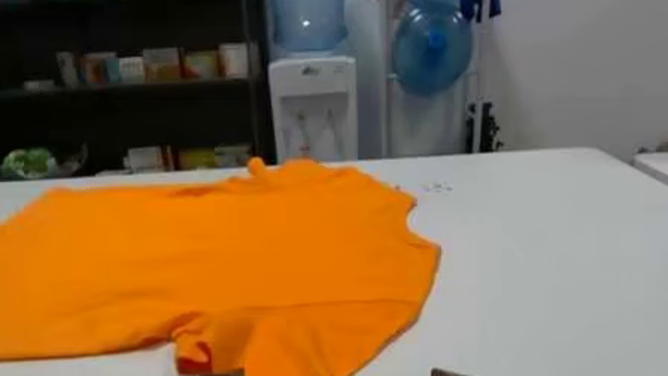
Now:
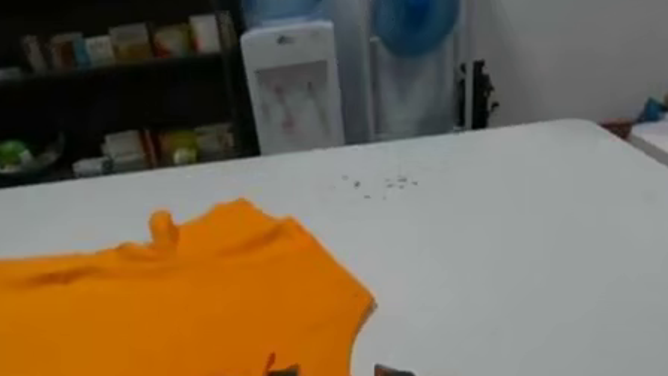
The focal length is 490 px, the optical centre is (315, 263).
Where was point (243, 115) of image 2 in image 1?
[265, 138]
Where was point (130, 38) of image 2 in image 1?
[161, 60]
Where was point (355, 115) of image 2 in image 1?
[369, 145]
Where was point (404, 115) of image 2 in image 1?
[414, 148]
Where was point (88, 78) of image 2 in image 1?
[117, 95]
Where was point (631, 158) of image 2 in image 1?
[634, 178]
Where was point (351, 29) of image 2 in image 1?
[369, 65]
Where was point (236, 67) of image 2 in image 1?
[261, 93]
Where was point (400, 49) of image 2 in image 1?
[414, 87]
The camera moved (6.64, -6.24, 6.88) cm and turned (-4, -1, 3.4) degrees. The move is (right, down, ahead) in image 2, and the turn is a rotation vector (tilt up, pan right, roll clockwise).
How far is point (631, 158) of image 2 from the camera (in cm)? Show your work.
In image 1: (634, 178)
Lens distortion: small
With the camera's turn undone = (634, 178) rotated by (4, 1, -3.4) degrees = (645, 121)
Disparity in y = 121 - 158 = -37 px
Pixels from centre = 121 - 263 = -142 px
Depth = (focal length * move down - pixels from centre * move ahead) / disparity = (490 * (-6.24) - (-142) * 6.88) / (-37) = (-3057.6 - (-976.96)) / (-37) = -2080.64 / (-37) = 56.2 cm
